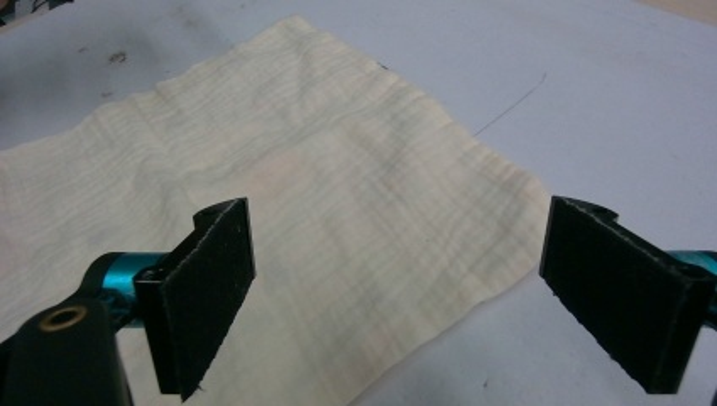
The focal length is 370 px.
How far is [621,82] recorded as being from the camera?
0.230 metres

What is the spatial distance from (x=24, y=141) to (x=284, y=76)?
211 millimetres

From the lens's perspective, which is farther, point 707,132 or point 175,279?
point 707,132

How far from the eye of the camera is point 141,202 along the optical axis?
23.1cm

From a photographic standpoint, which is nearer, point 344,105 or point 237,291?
point 237,291

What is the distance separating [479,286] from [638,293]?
10.2 cm

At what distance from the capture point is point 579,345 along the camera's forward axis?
15.0 centimetres

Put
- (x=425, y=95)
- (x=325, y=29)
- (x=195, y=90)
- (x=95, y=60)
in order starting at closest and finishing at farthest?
1. (x=425, y=95)
2. (x=195, y=90)
3. (x=325, y=29)
4. (x=95, y=60)

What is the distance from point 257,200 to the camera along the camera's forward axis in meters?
0.218

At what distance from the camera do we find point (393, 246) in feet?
0.617

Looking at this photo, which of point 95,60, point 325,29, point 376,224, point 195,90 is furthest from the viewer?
point 95,60

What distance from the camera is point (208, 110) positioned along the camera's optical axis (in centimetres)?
27.4

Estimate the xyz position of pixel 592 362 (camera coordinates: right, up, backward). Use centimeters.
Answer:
(9.4, -6.4, -14.6)

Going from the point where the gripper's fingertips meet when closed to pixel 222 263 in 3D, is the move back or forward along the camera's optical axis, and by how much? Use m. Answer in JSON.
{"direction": "back", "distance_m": 0.028}

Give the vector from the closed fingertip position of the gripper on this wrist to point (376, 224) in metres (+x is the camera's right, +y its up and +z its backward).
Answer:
(0.001, -0.005, -0.085)

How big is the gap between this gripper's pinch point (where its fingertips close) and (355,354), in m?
0.077

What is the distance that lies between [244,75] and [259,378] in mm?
228

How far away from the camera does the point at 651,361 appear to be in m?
0.067

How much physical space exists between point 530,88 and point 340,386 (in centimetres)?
21.0

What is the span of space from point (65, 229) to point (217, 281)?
0.210m

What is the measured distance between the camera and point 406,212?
0.198 metres

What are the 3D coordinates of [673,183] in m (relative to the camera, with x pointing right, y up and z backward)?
(0.160, 0.010, -0.185)

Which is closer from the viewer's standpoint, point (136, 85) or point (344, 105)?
point (344, 105)

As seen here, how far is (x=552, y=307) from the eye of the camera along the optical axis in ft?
0.525

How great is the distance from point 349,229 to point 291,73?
15.2 centimetres

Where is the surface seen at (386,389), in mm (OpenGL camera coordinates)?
(12, -77, -151)

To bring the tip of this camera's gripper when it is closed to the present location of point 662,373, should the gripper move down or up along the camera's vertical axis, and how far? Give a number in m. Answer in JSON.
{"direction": "down", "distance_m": 0.024}
